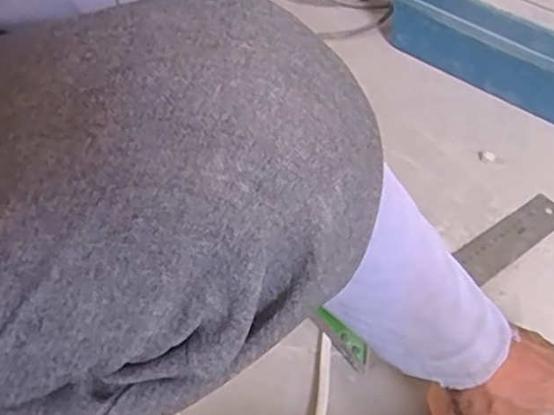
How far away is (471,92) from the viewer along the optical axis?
0.813 metres

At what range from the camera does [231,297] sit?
0.193 meters

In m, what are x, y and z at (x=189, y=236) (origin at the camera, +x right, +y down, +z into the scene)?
(-0.023, 0.008, 0.186)

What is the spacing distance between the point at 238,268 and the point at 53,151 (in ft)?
0.207

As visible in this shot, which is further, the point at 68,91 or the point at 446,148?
the point at 446,148

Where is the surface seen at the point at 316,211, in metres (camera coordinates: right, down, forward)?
(0.012, 0.001, 0.190)

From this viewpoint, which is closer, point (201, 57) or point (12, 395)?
point (201, 57)

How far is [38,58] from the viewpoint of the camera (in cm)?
21.0

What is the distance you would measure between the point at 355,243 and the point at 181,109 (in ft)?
0.244

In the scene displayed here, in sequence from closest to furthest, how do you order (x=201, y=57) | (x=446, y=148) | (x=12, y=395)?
(x=201, y=57), (x=12, y=395), (x=446, y=148)

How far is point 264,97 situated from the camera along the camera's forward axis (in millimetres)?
182

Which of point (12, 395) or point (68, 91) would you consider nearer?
point (68, 91)

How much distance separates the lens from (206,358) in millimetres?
206

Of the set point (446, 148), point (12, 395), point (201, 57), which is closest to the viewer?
point (201, 57)

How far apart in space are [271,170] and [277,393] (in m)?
0.397

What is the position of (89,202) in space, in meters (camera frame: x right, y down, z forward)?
(-0.052, -0.002, 0.191)

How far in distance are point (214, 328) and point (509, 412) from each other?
28.3cm

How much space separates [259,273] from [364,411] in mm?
384

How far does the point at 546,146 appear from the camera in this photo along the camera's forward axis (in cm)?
75.8

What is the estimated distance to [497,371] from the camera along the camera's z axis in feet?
1.337

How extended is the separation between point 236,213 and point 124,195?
1.25 inches

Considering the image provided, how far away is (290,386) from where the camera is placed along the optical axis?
1.793ft

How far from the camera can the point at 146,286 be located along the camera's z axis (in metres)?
0.195
